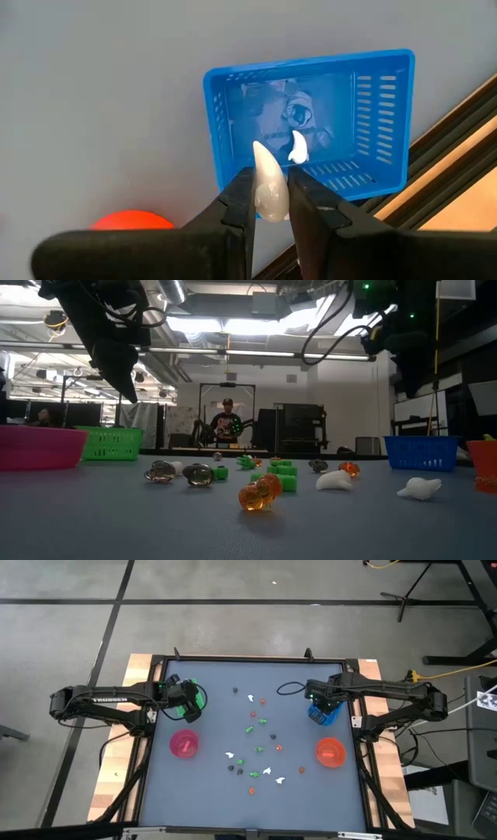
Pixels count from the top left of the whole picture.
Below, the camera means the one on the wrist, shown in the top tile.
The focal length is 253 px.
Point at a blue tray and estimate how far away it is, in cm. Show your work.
Pixel: (382, 117)
Endpoints: (211, 140), (410, 121)
Apparent span = √((410 - 211)² + (140 - 121)²) = 200 px
Physical span ≈ 15.2 cm
Depth = focal length · physical span / apparent span = 253 · 15.2 / 200 = 19.2 cm
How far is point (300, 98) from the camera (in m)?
0.231
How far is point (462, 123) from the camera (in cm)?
25.5
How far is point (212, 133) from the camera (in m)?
0.170
